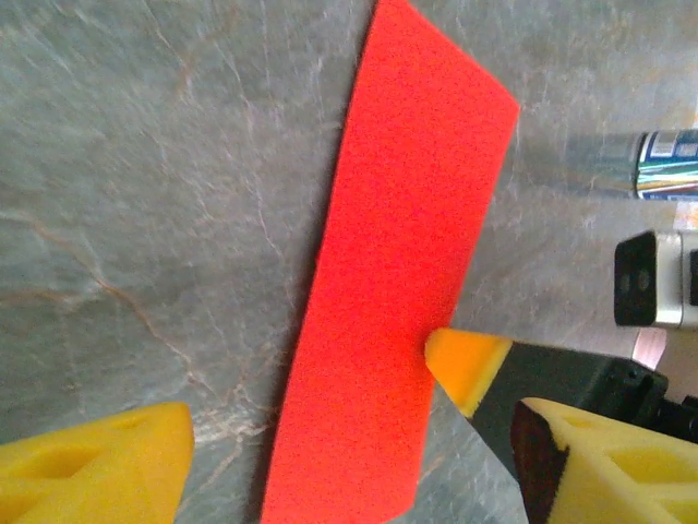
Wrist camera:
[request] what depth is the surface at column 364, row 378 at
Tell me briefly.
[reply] Estimated at 17.1 centimetres.
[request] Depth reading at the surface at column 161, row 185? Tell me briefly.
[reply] About 10.7 centimetres from the camera.
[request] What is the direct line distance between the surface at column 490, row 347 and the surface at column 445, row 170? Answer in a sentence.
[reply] It's about 7.8 centimetres.
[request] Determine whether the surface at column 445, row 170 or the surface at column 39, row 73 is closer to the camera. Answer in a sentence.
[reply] The surface at column 39, row 73 is in front.
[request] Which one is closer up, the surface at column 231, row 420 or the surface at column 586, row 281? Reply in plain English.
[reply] The surface at column 231, row 420, by the look of it.
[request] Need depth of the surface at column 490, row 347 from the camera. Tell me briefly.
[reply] Close to 16.7 centimetres.
